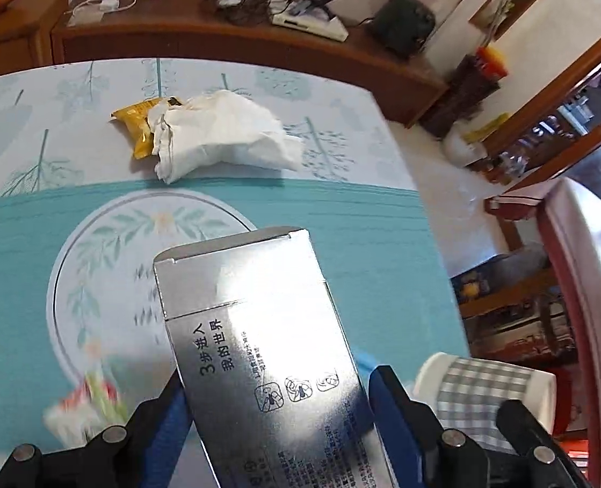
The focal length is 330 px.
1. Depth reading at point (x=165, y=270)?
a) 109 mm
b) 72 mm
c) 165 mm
a
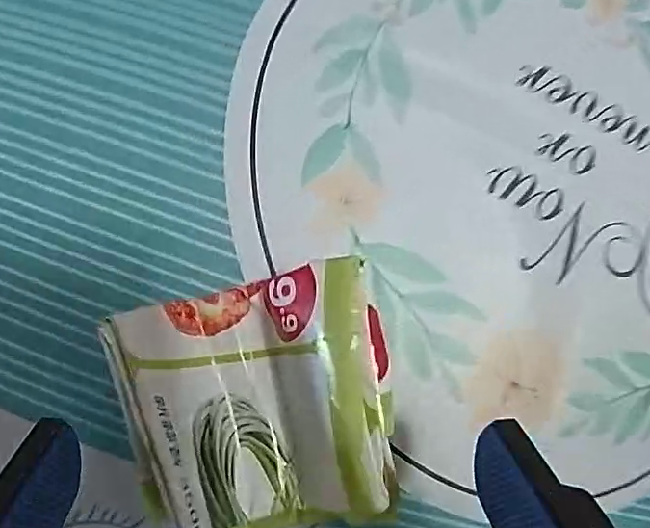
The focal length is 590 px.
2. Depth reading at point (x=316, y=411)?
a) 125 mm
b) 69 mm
a
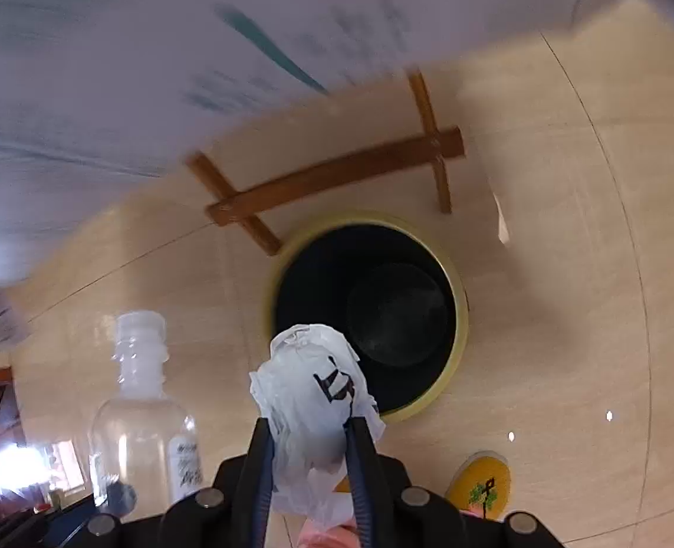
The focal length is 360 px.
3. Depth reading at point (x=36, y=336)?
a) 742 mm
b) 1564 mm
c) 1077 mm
c
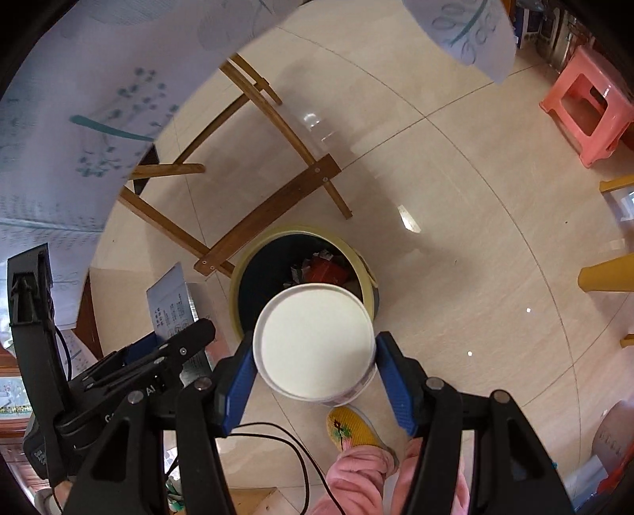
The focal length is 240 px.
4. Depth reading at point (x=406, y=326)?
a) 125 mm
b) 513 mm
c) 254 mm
b
